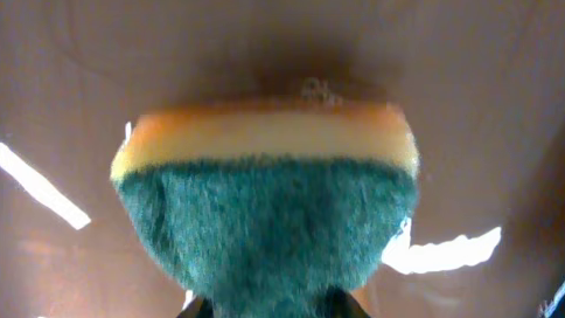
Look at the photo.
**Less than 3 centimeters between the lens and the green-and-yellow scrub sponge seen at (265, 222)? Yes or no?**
No.

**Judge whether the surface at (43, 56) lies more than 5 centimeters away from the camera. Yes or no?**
Yes.

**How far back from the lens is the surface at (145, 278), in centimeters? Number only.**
10.9

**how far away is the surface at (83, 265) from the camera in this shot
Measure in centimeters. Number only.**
10.7

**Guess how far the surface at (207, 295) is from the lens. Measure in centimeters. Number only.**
7.4

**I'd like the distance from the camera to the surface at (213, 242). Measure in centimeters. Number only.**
6.8

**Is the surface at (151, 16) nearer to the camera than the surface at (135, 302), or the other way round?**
surface at (151, 16)

